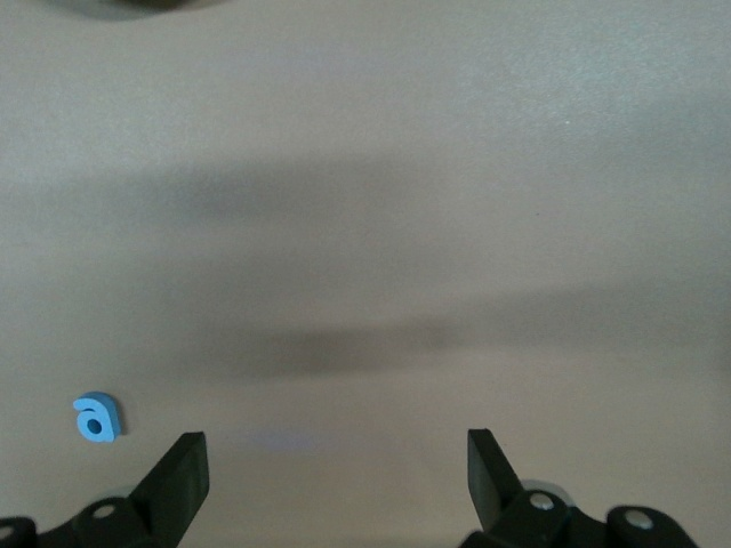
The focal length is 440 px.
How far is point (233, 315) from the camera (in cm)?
26.3
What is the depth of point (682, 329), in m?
0.244
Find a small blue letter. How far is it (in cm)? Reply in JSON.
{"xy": [97, 421], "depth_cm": 29.4}
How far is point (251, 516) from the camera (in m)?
0.308
